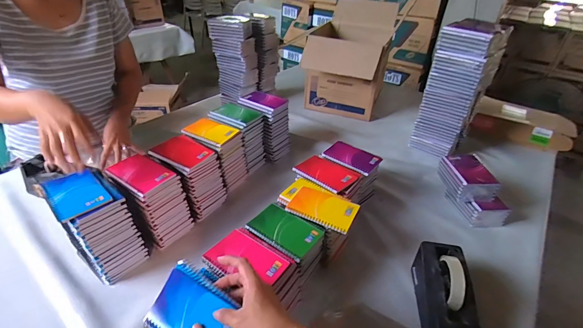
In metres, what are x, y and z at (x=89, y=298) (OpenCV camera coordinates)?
(-0.379, 0.251, 0.572)

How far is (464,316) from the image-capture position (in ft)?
1.637

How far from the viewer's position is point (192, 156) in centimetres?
69.7

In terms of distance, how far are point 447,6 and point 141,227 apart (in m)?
1.799

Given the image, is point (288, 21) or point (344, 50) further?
point (288, 21)

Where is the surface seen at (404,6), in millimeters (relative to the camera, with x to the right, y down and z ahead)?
(646, -898, 1738)

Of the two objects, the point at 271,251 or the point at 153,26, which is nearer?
the point at 271,251

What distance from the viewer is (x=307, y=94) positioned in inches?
47.82

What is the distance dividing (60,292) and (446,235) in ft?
2.651

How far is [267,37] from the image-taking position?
1.165 metres

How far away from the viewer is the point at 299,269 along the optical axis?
553 millimetres

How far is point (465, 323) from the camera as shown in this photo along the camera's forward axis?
0.493 metres

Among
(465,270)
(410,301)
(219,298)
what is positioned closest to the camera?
(219,298)

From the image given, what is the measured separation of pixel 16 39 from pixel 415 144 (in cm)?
113.4

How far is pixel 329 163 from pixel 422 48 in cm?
139.5

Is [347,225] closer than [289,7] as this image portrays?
Yes

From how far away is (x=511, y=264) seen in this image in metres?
0.684

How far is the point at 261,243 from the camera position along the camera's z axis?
54.8 centimetres

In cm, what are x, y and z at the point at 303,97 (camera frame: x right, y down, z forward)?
(4.8, -26.5, 122.6)

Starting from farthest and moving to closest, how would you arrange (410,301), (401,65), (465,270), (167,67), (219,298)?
(167,67) → (401,65) → (410,301) → (465,270) → (219,298)

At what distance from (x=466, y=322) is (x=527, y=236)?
1.305 ft

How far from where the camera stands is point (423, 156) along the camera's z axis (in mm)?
1022

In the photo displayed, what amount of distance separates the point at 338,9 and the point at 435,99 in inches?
25.05
